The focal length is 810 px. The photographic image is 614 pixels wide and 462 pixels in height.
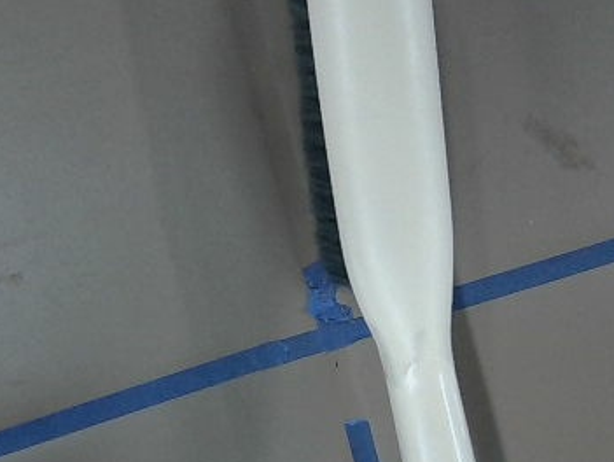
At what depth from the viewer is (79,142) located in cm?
29.0

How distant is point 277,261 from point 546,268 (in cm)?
11.0

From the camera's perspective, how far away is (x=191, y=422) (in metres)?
0.316

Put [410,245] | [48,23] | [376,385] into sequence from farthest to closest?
[376,385]
[48,23]
[410,245]

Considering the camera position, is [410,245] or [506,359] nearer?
[410,245]

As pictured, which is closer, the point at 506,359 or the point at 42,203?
the point at 42,203

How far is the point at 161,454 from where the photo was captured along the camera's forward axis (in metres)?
0.316

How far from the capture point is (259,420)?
32.0 centimetres

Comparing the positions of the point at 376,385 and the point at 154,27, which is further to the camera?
the point at 376,385

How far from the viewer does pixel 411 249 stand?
253 millimetres

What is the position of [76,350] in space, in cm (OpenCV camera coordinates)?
(-8.7, 4.5, 30.3)

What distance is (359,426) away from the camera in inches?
12.91

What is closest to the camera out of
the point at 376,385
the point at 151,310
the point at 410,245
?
the point at 410,245

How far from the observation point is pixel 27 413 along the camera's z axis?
304 mm

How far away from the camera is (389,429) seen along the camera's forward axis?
0.331m

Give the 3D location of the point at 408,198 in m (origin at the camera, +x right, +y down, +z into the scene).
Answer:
(0.031, -0.010, 0.250)

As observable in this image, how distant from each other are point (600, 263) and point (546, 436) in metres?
0.077

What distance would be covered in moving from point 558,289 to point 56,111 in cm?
20.7

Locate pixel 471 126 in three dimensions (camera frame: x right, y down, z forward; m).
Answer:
(0.063, -0.040, 0.314)

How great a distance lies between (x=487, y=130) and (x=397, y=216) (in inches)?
3.31

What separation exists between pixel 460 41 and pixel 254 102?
0.265ft

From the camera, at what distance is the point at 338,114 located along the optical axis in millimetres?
245

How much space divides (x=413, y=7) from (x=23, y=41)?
13.4 cm
